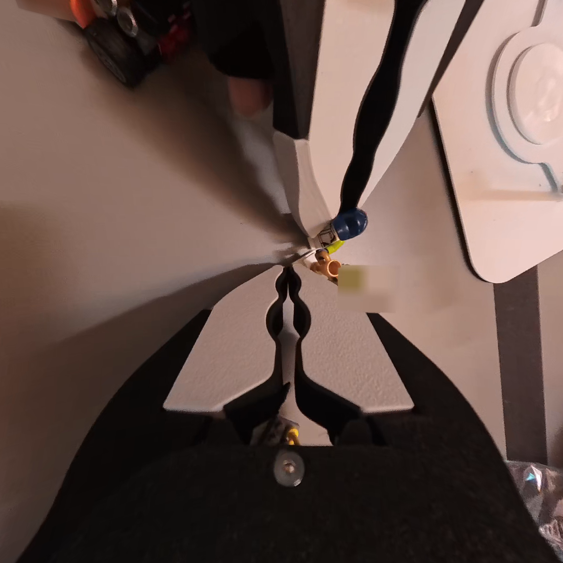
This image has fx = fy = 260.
depth at the spot at pixel column 386, row 34: 7.3 cm.
the spot at pixel column 546, row 495 z distance from camera: 19.8 cm.
range to the spot at pixel column 104, row 200: 12.3 cm.
direct distance the spot at pixel column 546, row 495–the spot at pixel column 178, row 213: 33.7 cm.
